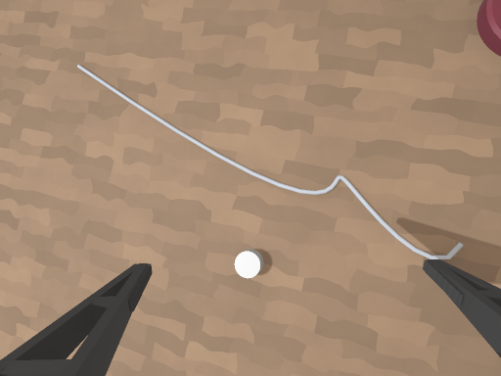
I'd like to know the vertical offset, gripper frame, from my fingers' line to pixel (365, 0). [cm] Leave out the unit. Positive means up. +14.9
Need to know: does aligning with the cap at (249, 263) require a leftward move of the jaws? Yes
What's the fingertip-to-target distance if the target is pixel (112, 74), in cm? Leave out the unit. 37.9
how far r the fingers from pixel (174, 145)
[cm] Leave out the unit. 27.8
